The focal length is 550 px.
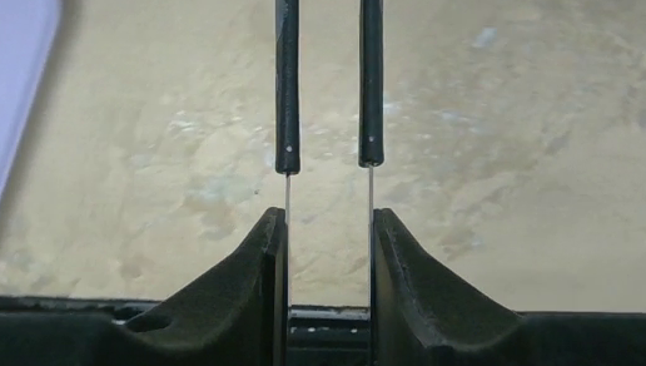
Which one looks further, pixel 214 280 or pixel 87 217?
pixel 87 217

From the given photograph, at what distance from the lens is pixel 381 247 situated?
0.373ft

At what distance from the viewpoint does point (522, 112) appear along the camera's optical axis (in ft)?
1.153

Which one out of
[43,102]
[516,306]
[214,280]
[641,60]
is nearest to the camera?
[214,280]

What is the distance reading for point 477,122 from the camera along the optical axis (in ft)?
1.149

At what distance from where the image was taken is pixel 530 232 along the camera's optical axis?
1.309 ft

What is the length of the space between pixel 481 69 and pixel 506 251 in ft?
0.476

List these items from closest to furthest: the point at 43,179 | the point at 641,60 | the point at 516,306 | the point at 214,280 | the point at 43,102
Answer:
the point at 214,280 → the point at 43,102 → the point at 43,179 → the point at 641,60 → the point at 516,306

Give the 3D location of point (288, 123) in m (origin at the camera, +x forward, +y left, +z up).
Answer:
(0.134, 0.008, 0.015)

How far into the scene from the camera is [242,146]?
13.09 inches

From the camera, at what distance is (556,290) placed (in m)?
0.430

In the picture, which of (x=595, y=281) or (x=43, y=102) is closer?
(x=43, y=102)

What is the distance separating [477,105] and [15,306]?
0.326 metres

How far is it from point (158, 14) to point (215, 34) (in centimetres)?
3.2

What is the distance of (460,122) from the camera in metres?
0.348

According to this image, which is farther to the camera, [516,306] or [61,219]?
[516,306]

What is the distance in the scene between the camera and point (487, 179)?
37.2 centimetres

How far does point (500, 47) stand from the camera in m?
0.328

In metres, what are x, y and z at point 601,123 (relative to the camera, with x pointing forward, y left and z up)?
(0.365, -0.191, 0.041)

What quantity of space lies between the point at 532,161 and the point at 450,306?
0.317 meters

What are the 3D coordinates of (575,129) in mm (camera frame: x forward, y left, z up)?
(364, -172, 36)

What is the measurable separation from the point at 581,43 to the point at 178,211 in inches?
10.86

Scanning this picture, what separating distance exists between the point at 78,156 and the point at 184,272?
0.103 metres
